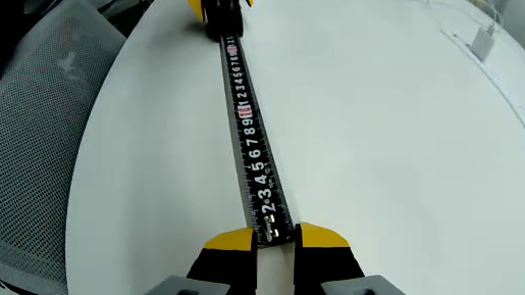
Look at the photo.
How far does the camera sit from the tape measure?
a. 5in
b. 4in
c. 7in
d. 11in
=> a
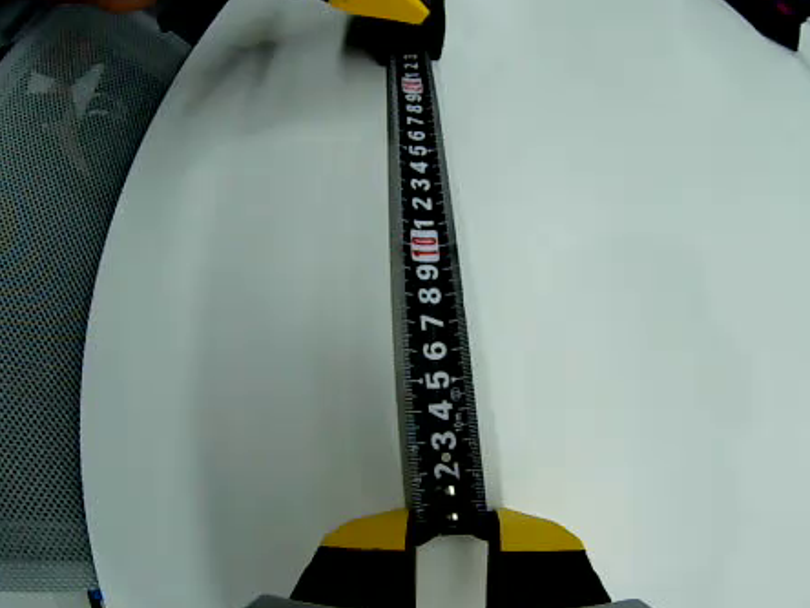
How far does the camera sit from the tape measure at (x=435, y=373), in inches?
=> 5in.
